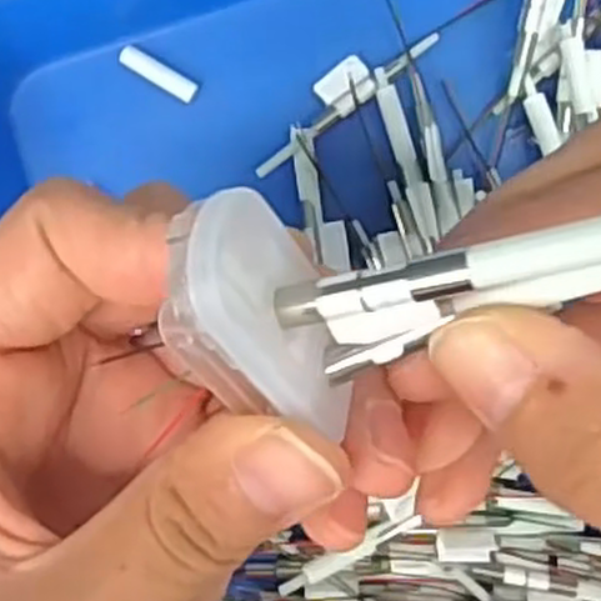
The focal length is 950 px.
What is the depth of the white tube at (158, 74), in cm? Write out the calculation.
Opposite edges: (120, 50), (195, 97)
Actual size ≈ 2.4 cm
Size in the image = √((195 − 120)² + (97 − 50)²) = 89 px
Distance = focal length × actual size / size in the image = 950 × 2.4 / 89 = 25.6 cm
